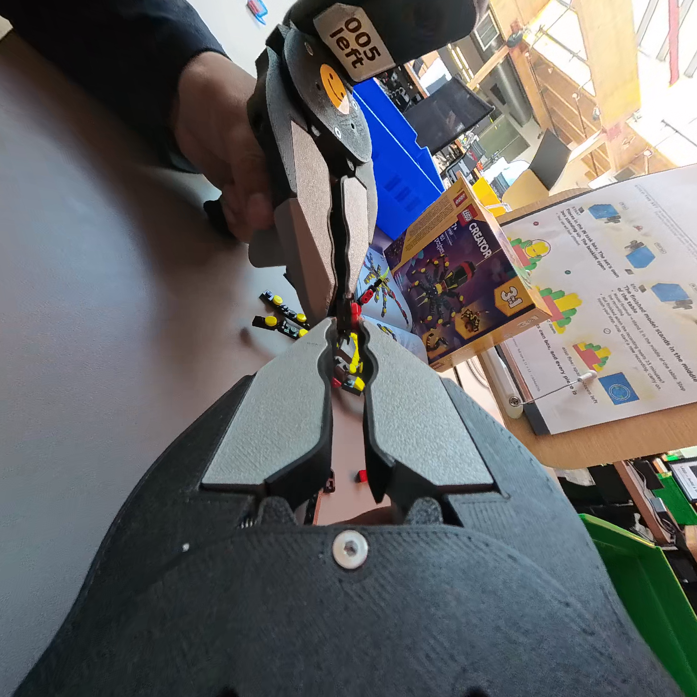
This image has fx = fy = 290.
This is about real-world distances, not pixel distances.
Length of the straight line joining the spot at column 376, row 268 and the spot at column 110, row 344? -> approx 30.8 cm
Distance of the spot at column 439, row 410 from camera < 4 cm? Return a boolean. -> false
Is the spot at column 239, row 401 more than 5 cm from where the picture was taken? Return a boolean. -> true
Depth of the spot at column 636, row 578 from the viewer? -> Around 34.8 cm.
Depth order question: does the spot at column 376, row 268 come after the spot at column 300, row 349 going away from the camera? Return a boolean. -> true
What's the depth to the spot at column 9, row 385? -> The depth is 11.6 cm.
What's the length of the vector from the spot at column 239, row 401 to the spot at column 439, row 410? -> Around 5.8 cm, point to point.
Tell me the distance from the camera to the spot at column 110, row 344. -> Approximately 14.7 cm.
